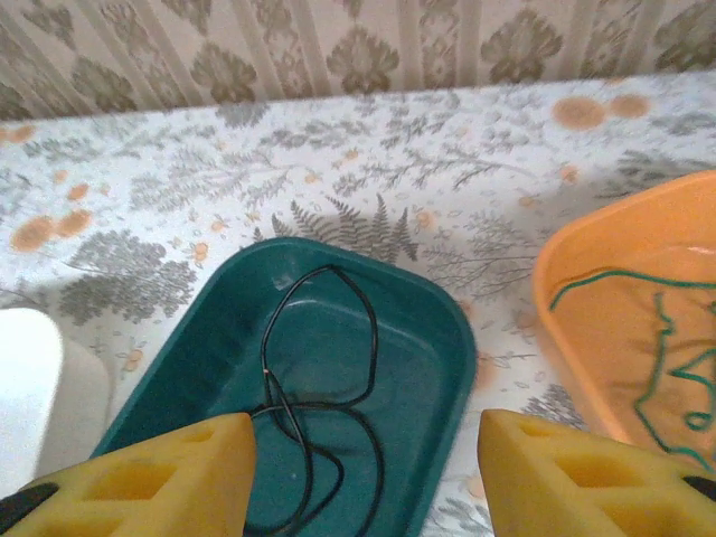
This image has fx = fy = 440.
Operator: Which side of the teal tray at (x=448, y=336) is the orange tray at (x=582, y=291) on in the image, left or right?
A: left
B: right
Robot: B
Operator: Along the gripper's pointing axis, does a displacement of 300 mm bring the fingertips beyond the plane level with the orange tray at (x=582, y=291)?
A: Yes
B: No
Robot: A
